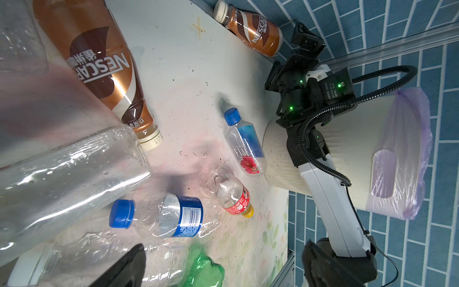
Distance from the fingertips to the brown bottle at (77, 23): 7.9 inches.
